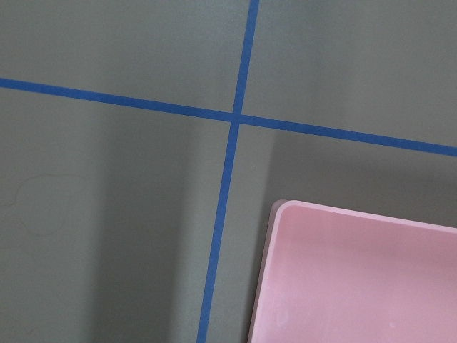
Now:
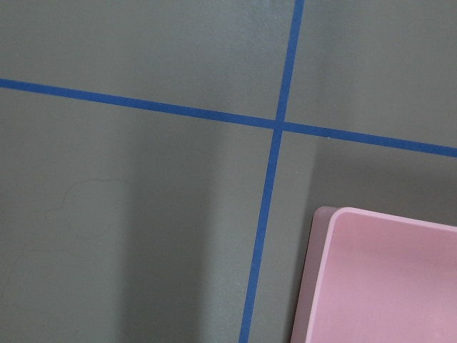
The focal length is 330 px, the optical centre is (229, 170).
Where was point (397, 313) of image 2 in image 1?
[353, 305]
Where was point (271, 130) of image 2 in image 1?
[228, 123]
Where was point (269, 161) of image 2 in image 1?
[226, 155]
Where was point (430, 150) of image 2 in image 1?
[387, 143]
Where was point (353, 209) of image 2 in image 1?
[299, 202]
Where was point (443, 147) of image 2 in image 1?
[399, 140]
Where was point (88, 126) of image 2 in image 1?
[41, 119]
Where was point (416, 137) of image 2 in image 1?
[373, 130]
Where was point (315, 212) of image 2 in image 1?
[272, 206]
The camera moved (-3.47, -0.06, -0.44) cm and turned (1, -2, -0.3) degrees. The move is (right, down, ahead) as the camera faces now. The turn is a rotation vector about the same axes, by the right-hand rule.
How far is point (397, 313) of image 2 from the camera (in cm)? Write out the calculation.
Match in image 1: (353, 305)
Lens distortion: small
Corrected for the turn = (353, 305) rotated by (-1, 2, 0.3) degrees = (367, 314)
Parallax in x = 367 - 397 = -30 px
Pixels from centre = 367 - 229 = 138 px
Depth = (focal length * move right - pixels from centre * move ahead) / parallax = (330 * (-3.47) - 138 * (-0.44)) / (-30) = (-1145.1 - (-60.72)) / (-30) = -1084.38 / (-30) = 36.1 cm
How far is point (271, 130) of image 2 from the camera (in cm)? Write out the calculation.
Match in image 1: (228, 123)
Lens distortion: small
Corrected for the turn = (228, 123) rotated by (-1, 2, 0.3) degrees = (240, 129)
Parallax in x = 240 - 271 = -31 px
Pixels from centre = 240 - 229 = 11 px
Depth = (focal length * move right - pixels from centre * move ahead) / parallax = (330 * (-3.47) - 11 * (-0.44)) / (-31) = (-1145.1 - (-4.84)) / (-31) = -1140.26 / (-31) = 36.8 cm
